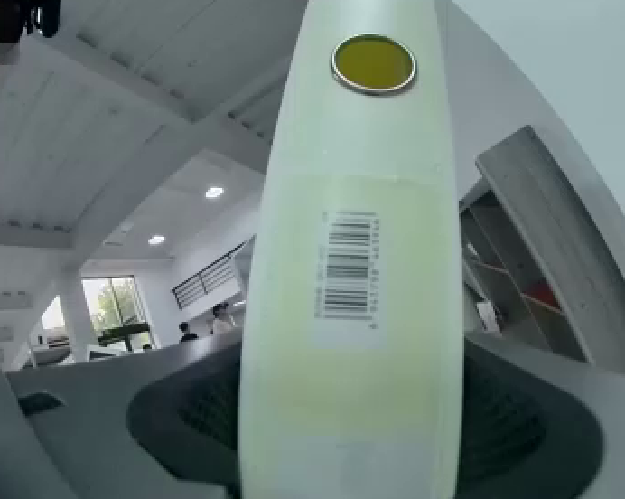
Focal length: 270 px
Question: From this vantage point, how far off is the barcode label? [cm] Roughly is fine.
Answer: 8 cm

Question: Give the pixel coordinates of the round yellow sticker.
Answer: (374, 64)

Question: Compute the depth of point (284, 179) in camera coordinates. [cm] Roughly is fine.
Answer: 9 cm

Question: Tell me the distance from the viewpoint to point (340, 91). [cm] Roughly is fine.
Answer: 9 cm

